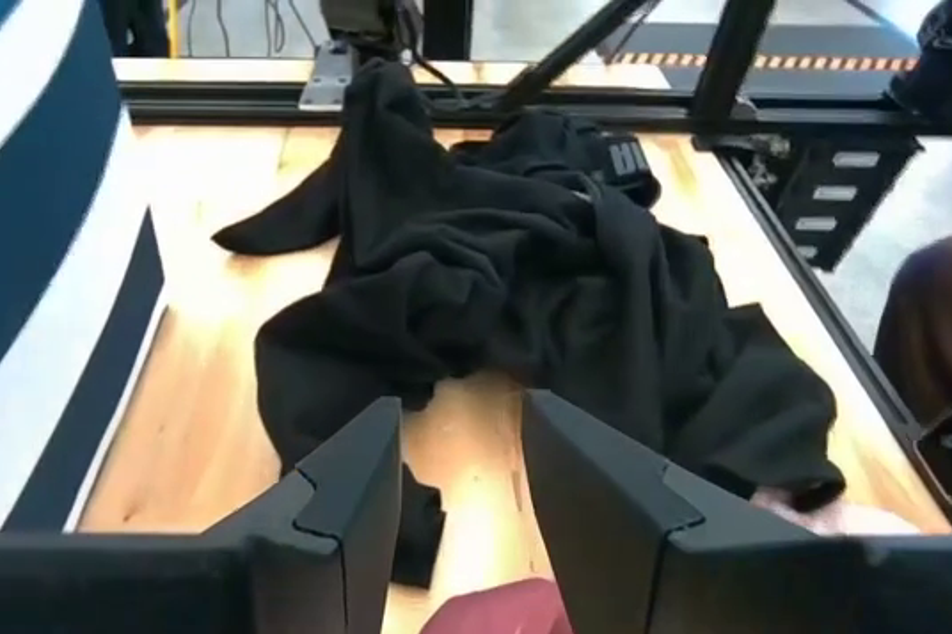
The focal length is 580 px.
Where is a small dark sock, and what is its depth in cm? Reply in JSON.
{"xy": [418, 526], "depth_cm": 31.8}
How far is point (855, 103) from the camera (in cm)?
64.1
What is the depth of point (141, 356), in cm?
38.8
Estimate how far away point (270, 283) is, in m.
0.470
